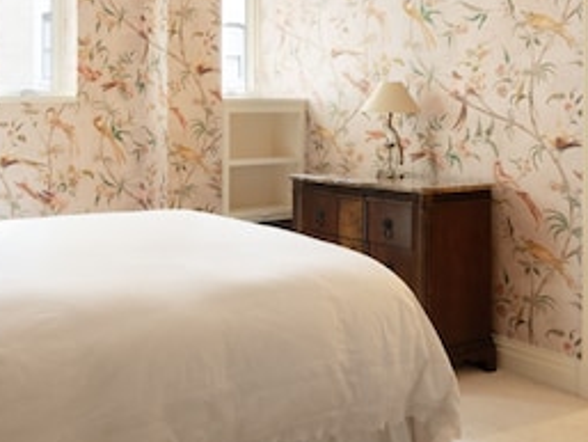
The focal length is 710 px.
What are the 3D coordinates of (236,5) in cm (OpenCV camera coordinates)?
(-42, -157, 503)

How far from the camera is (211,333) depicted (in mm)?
1808

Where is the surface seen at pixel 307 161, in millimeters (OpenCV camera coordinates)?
(69, -412, 4858)

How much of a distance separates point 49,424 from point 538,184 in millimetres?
2708

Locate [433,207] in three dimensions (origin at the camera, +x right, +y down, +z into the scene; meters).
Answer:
(0.62, -0.08, 3.52)

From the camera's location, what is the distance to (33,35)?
3989 mm

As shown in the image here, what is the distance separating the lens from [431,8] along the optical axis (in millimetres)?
3932

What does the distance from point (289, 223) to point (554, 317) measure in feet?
5.86

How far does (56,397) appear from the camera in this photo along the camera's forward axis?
1534 mm

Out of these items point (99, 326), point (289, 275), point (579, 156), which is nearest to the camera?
point (99, 326)

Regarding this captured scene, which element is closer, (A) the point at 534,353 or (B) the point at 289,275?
(B) the point at 289,275

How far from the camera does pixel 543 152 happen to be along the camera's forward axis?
3545mm

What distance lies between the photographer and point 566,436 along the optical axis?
3.07 m

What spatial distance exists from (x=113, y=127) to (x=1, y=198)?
0.83m

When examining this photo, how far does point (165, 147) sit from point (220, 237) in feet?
5.87

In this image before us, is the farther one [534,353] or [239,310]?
[534,353]

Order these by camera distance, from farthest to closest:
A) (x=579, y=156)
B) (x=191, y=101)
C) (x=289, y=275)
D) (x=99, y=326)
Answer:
1. (x=191, y=101)
2. (x=579, y=156)
3. (x=289, y=275)
4. (x=99, y=326)

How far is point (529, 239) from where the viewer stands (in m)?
3.67

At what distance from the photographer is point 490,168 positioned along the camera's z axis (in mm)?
3798

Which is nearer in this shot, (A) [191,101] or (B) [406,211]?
(B) [406,211]

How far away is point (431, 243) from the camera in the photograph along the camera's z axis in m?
3.52

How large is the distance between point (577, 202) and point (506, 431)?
1052 millimetres

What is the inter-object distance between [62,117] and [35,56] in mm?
424
